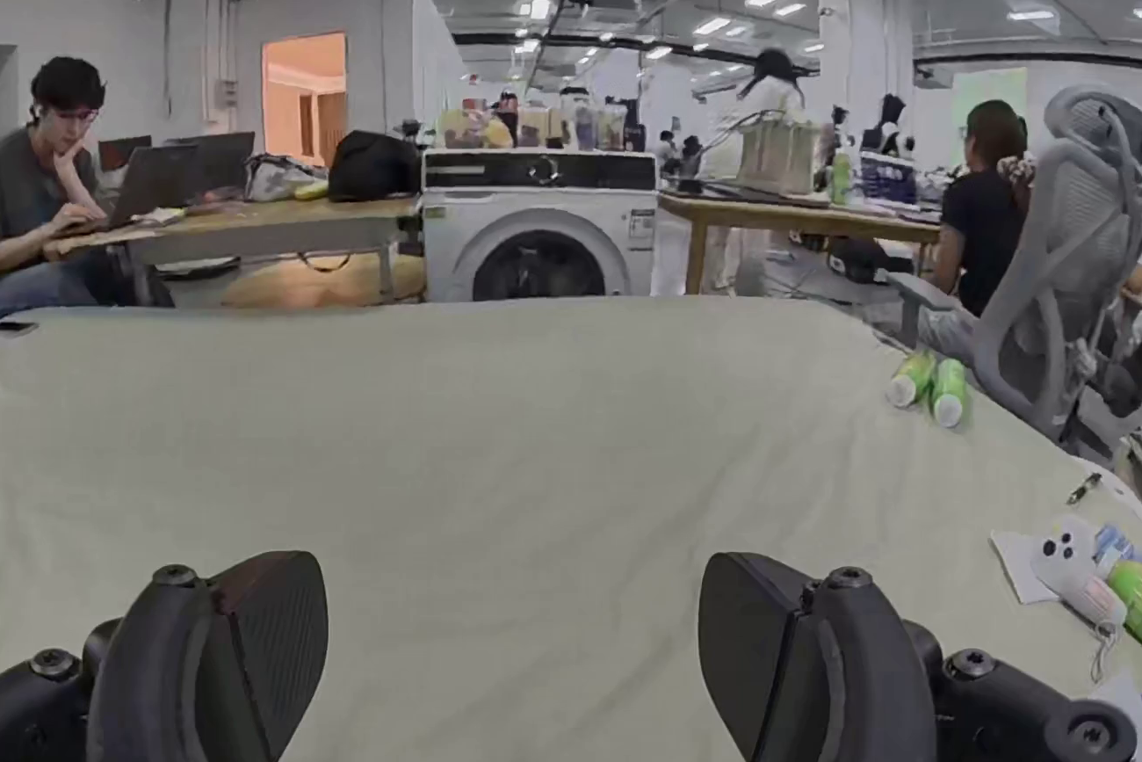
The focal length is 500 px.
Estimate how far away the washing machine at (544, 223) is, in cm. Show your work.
Physical size ~ 57.4 cm
Opposite edges: (424, 225), (654, 223)
Size in pixels = sqrt((654 - 424)**2 + (225 - 223)**2) = 230 px
Depth = focal length * physical size / size in pixels = 500 * 57.4 / 230 = 124.8 cm
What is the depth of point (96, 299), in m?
1.047
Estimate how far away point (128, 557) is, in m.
0.292
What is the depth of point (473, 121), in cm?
128.9
